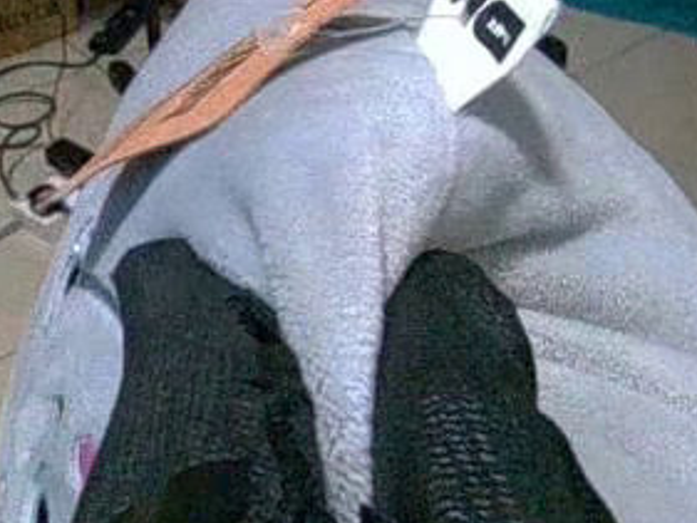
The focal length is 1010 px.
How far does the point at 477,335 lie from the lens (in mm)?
74

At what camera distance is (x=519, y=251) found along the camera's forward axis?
0.12 m

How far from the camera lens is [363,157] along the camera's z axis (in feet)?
0.28

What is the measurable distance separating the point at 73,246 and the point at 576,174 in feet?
0.24

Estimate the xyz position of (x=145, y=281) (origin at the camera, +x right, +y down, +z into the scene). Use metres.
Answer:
(-0.017, 0.002, 0.084)

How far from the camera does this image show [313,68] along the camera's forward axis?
0.11m

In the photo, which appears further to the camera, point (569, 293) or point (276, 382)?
point (569, 293)

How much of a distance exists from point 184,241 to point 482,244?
3.4 centimetres

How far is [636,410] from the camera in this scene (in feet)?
0.40

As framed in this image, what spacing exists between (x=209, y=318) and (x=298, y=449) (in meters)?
0.01

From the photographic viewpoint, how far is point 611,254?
0.13 meters

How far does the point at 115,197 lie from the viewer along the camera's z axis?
13.3 cm

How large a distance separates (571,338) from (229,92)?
5.0 cm

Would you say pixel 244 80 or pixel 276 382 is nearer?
pixel 276 382

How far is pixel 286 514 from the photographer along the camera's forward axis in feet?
0.20

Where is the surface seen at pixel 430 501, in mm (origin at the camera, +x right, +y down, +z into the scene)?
(5, 15, 64)

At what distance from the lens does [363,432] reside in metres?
0.07

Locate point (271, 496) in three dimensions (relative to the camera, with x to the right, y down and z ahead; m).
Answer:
(-0.005, 0.014, 0.062)
